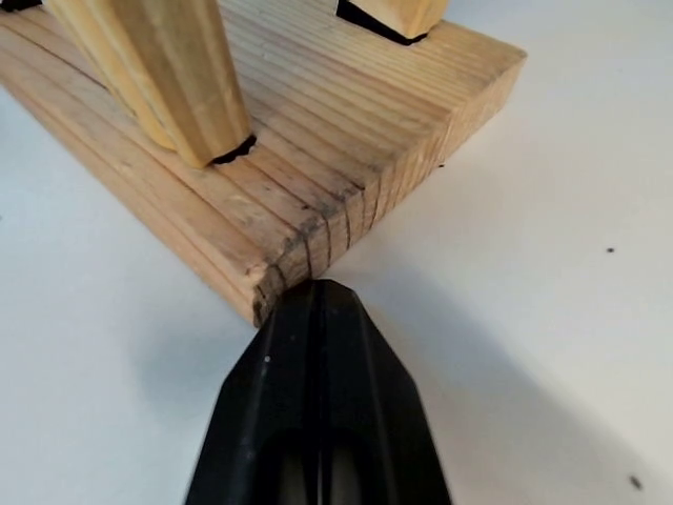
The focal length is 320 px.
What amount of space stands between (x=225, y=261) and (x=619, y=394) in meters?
0.109

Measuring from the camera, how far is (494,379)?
0.086 metres

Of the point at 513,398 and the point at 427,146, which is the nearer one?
the point at 513,398

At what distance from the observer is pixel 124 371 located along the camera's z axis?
8.8 centimetres

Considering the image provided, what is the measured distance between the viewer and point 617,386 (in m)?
0.085

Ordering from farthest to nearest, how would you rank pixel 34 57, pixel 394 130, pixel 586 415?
pixel 34 57
pixel 394 130
pixel 586 415

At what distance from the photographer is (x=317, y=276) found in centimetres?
10.0

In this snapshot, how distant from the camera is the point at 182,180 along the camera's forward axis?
0.306 feet

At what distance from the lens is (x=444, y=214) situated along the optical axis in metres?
0.116

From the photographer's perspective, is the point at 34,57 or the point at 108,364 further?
the point at 34,57

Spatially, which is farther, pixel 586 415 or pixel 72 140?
pixel 72 140

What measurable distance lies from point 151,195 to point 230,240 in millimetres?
30

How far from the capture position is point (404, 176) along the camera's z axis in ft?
0.354

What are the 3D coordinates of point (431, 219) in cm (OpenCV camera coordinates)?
(3.8, -1.8, 11.4)

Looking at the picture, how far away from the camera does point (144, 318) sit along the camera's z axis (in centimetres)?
9.6

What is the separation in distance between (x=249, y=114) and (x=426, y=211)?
0.227 ft

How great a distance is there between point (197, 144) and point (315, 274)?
0.163ft

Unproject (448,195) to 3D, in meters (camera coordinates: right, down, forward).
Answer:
(0.046, -0.028, 0.121)

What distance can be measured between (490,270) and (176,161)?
0.104 meters

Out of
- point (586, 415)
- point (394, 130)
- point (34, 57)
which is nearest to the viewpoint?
point (586, 415)

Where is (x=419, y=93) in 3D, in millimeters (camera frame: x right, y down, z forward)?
(32, -62, 111)

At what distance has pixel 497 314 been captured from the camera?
0.313 ft

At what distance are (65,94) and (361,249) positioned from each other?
0.399 feet
